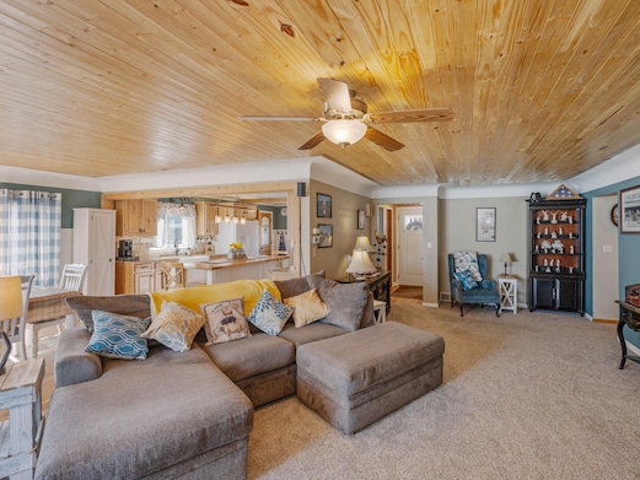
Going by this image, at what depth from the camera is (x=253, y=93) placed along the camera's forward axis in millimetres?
2372

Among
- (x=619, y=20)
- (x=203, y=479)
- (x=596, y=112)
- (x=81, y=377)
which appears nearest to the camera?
(x=619, y=20)

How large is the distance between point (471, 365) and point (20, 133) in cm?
518

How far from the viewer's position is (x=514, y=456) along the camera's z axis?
2.10 m

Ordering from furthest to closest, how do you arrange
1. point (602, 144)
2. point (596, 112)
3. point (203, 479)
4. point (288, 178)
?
point (288, 178) > point (602, 144) > point (596, 112) > point (203, 479)

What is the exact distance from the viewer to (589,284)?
5.54m

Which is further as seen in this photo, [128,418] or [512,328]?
[512,328]

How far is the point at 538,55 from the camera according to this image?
69.4 inches

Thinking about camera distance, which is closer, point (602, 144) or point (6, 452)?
point (6, 452)

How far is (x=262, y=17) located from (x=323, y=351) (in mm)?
2216

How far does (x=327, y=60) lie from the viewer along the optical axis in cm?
188

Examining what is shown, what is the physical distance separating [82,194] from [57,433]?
587 cm

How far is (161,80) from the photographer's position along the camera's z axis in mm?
2221

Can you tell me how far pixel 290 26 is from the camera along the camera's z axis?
5.17ft

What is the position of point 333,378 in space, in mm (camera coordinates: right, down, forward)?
(100, 984, 2407)

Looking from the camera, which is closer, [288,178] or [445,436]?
[445,436]

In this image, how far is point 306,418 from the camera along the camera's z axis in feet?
8.45

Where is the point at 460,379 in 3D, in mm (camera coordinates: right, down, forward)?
(1348, 1343, 3207)

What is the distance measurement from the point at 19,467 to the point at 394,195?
6.33m

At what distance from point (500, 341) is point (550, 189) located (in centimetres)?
350

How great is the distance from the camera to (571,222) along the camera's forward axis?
5824 mm

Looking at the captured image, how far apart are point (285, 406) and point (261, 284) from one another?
123cm

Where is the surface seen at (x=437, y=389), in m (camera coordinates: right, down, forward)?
(1.06, 1.34, 3.00)
